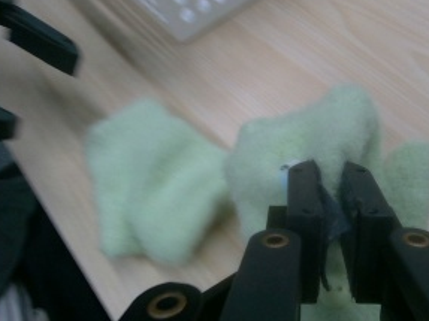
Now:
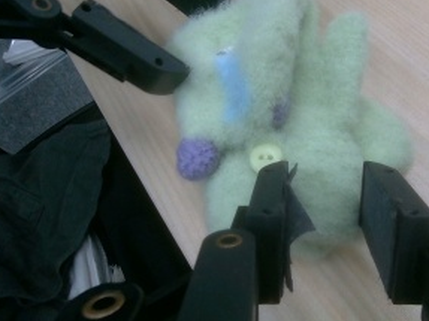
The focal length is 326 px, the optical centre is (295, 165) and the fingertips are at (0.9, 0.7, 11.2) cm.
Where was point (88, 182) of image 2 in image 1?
[13, 232]
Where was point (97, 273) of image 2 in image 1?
[20, 317]
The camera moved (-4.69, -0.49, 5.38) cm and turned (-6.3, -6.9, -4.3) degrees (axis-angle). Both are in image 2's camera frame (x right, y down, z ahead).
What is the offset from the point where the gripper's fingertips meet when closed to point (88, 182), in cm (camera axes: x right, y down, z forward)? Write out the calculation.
In image 1: (13, 232)
Lens distortion: small, but the parallax is too slight for a reliable depth
Estimated depth ≈ 25.5 cm
Right of the camera = (x - centre x) · depth / focal length = (88 - 295) · 25.5 / 326 = -16.2 cm
Down from the camera = (y - centre y) · depth / focal length = (182 - 165) · 25.5 / 326 = 1.3 cm
From the fingertips = (right, down, depth) - fingertips = (-16.2, 1.3, 25.5) - (0.9, 0.7, 11.2) = (-17.1, 0.6, 14.3) cm
Is that point where the fingertips would close? no
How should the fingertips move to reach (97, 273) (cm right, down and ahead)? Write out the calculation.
In image 1: (20, 317)
Lens distortion: small
Corrected for the turn = (20, 317) rotated by (6.3, 6.9, 4.3) degrees = (82, 248)
Parallax in y = 248 - 273 = -25 px
Pixels from centre = 248 - 165 = 83 px
Depth = (focal length · move down - pixels from centre · move ahead) / parallax = (326 · (-0.49) - 83 · 5.38) / (-25) = (-159.74 - 446.54) / (-25) = -606.28 / (-25) = 24.3 cm
Right of the camera ≈ -14.9 cm
Down from the camera ≈ 8.2 cm
From the fingertips = (right, down, depth) - fingertips = (-14.9, 8.2, 24.3) - (0.9, 0.7, 11.2) = (-15.8, 7.5, 13.1) cm
Is that point where the fingertips would close? no
